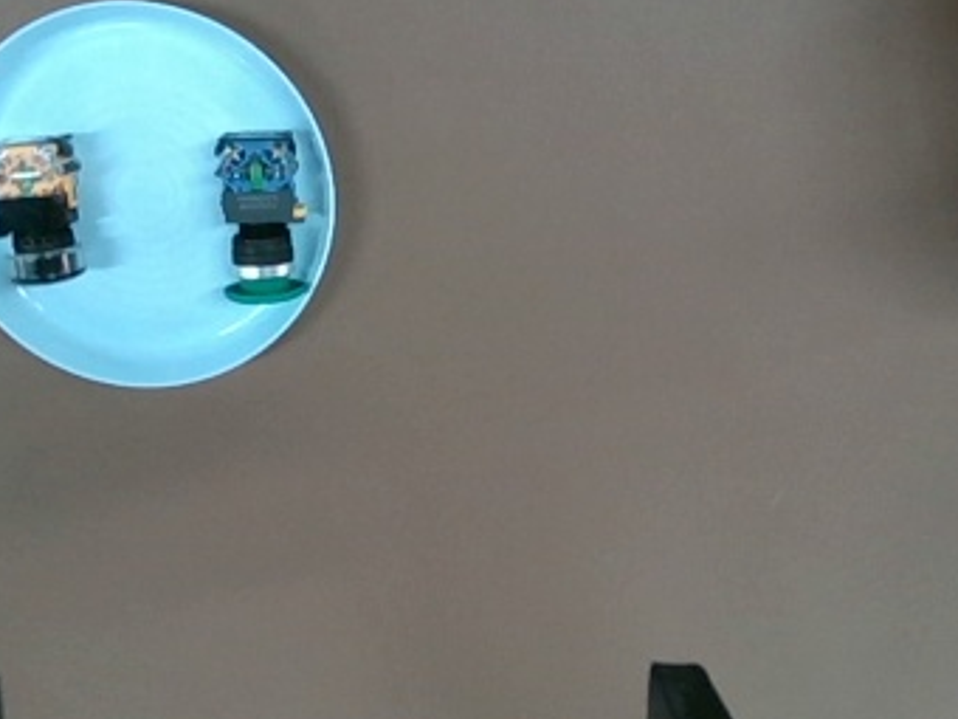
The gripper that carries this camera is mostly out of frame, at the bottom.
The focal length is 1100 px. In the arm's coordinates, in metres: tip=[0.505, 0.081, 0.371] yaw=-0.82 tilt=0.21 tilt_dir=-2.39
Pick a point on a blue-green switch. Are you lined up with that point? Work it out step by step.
Blue-green switch: at (257, 204)
Where the gripper would land: (377, 176)
Gap right in the image ≈ -0.054 m
Gap up in the image ≈ -0.005 m
Image right, in the arm's axes = (cos(yaw), sin(yaw)) = (cos(-0.82), sin(-0.82)) = (0.682, -0.731)
Image up, in the arm's axes = (-sin(yaw), cos(yaw)) = (0.731, 0.682)
Move = gap right × image right + gap up × image up = -0.054 × (0.682, -0.731) + (-0.005) × (0.731, 0.682) = (-0.040, 0.036) m
New position = tip + move = (0.505, 0.081) + (-0.040, 0.036) = (0.465, 0.117) m
Length of the move = √((-0.040)² + 0.036²) = 0.054 m
Lined up (within 0.02 m)? 0.054 ≥ 0.02, so no
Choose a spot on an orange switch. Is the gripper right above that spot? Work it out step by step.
Orange switch: at (32, 204)
Where the gripper would land: (377, 176)
Gap right in the image ≈ -0.158 m
Gap up in the image ≈ -0.003 m
Image right, in the arm's axes = (cos(yaw), sin(yaw)) = (cos(-0.82), sin(-0.82)) = (0.682, -0.731)
Image up, in the arm's axes = (-sin(yaw), cos(yaw)) = (0.731, 0.682)
Move = gap right × image right + gap up × image up = -0.158 × (0.682, -0.731) + (-0.003) × (0.731, 0.682) = (-0.110, 0.113) m
New position = tip + move = (0.505, 0.081) + (-0.110, 0.113) = (0.395, 0.194) m
Length of the move = √((-0.110)² + 0.113²) = 0.158 m
Lined up (within 0.02 m)? 0.158 ≥ 0.02, so no
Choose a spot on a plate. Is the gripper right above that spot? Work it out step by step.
Plate: at (145, 94)
Where the gripper would land: (377, 176)
Gap right in the image ≈ -0.108 m
Gap up in the image ≈ 0.042 m
Image right, in the arm's axes = (cos(yaw), sin(yaw)) = (cos(-0.82), sin(-0.82)) = (0.682, -0.731)
Image up, in the arm's axes = (-sin(yaw), cos(yaw)) = (0.731, 0.682)
Move = gap right × image right + gap up × image up = -0.108 × (0.682, -0.731) + 0.042 × (0.731, 0.682) = (-0.043, 0.108) m
New position = tip + move = (0.505, 0.081) + (-0.043, 0.108) = (0.462, 0.189) m
Length of the move = √((-0.043)² + 0.108²) = 0.116 m
Lined up (within 0.02 m)? 0.116 ≥ 0.02, so no
